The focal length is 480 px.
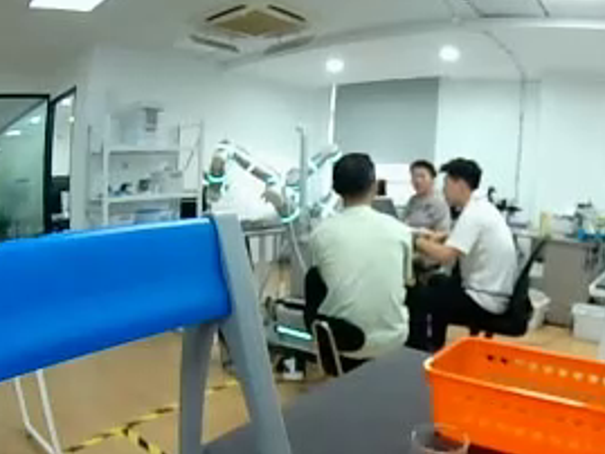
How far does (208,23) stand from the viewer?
4179 millimetres

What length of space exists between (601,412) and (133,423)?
2.110 metres

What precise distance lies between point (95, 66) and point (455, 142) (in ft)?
13.662

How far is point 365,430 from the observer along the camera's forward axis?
1.760 ft

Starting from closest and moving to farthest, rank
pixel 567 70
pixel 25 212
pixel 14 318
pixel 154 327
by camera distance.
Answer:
1. pixel 14 318
2. pixel 154 327
3. pixel 567 70
4. pixel 25 212

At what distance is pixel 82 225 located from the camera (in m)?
4.578

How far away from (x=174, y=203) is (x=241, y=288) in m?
4.894

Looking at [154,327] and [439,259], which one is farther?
[439,259]

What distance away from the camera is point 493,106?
17.090 ft

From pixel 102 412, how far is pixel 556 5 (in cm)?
402.9

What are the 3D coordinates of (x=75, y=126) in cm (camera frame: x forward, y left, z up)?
(456.4, 240.6, 112.8)

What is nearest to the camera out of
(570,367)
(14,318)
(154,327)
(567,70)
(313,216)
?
(14,318)

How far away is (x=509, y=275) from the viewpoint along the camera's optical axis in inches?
88.95

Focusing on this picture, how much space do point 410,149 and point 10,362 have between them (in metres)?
5.981

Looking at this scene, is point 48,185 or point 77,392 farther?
point 48,185

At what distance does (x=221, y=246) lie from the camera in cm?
32.9

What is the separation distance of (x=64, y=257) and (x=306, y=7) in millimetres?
4075

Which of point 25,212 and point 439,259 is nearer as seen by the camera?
point 439,259

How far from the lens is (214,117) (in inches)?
215.11

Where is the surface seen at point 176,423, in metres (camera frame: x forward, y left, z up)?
(2.031, 0.615, -0.872)

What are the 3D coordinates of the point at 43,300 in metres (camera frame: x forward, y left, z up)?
(0.233, 0.144, -0.032)

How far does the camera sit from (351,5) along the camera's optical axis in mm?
3725

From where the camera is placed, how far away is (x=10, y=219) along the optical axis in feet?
16.659
